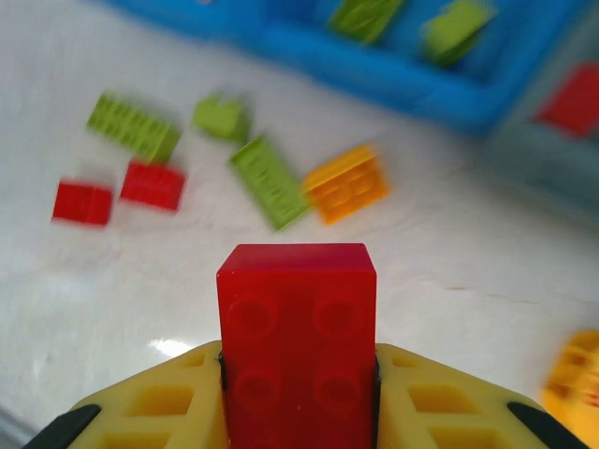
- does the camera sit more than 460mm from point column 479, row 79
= no
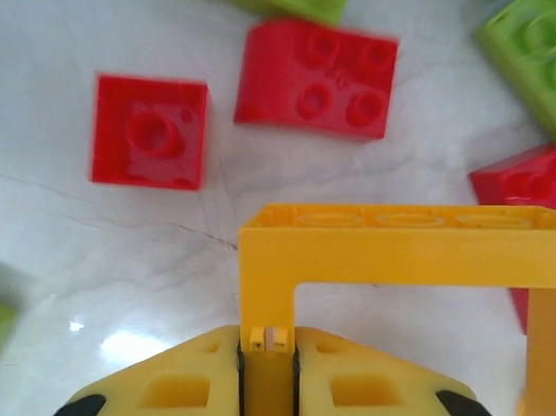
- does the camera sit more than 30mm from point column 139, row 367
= yes
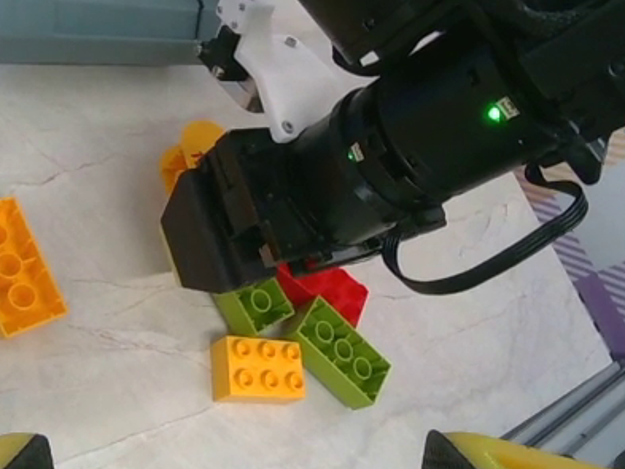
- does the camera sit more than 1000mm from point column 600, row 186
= no
